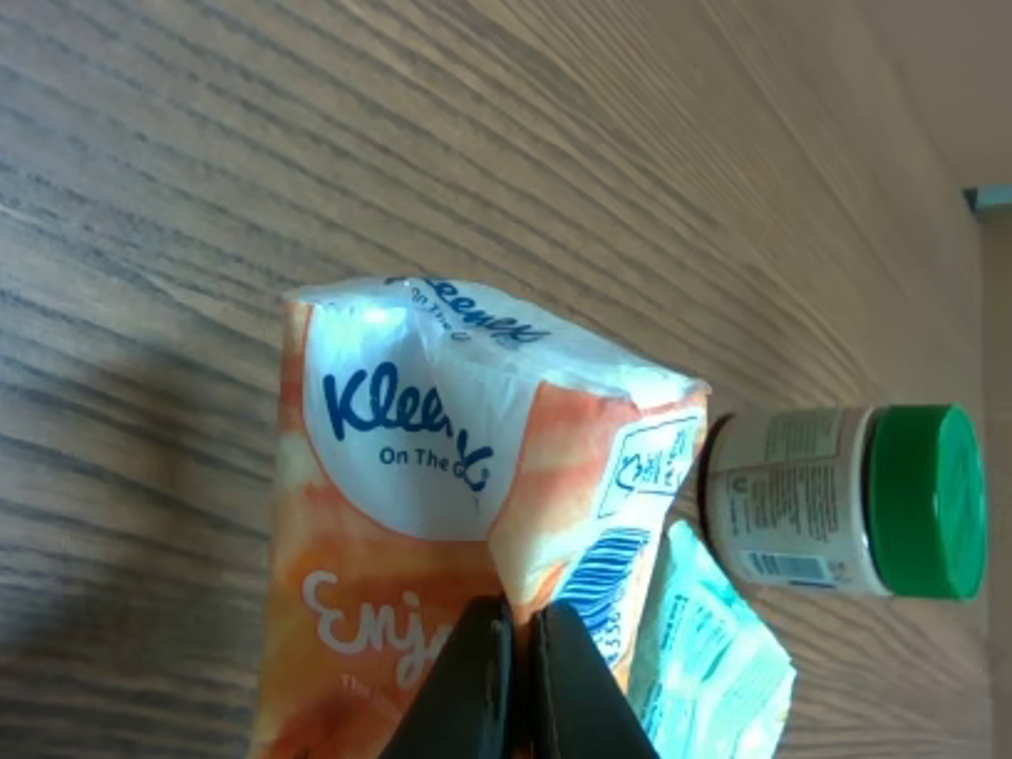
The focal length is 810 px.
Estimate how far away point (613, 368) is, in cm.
9.3
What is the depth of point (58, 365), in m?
0.138
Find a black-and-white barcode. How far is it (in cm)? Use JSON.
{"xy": [804, 571], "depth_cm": 27.8}
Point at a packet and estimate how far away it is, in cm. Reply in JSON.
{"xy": [492, 440], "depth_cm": 9.2}
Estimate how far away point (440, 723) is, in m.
0.064
